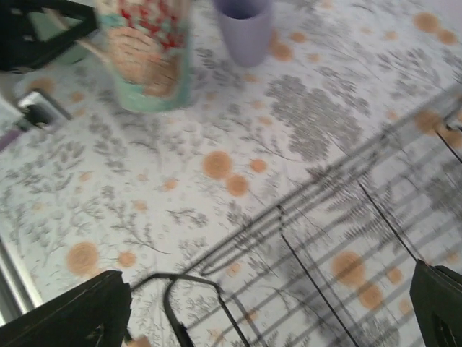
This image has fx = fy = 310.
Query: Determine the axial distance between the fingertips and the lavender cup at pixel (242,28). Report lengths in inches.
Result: Around 13.6 inches to go.
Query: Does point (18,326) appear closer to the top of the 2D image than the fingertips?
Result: No.
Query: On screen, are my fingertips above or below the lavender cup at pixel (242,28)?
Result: The fingertips appear below the lavender cup at pixel (242,28) in the image.
